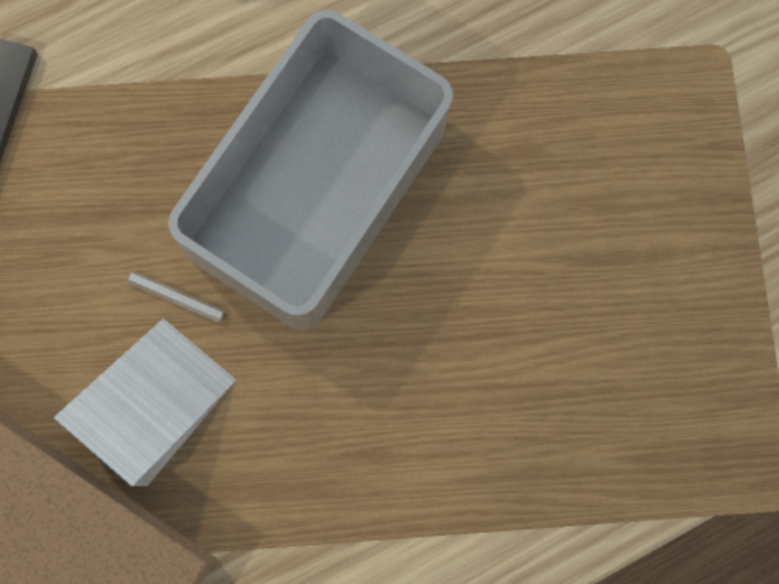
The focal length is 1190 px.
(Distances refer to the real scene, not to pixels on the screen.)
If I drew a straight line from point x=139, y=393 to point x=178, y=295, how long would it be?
49 mm.
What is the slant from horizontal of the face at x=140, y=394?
31 deg.
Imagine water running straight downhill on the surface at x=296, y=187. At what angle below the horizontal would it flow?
0 deg.
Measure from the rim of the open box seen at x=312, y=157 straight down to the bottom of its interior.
45 mm.
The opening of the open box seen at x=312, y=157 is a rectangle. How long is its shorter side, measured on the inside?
66 mm.
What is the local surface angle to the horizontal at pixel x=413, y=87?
90 deg.
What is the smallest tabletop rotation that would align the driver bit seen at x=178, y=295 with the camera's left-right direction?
23 deg.
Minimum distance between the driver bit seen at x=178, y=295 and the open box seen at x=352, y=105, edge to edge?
10 mm.
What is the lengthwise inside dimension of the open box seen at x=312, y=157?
115 mm.
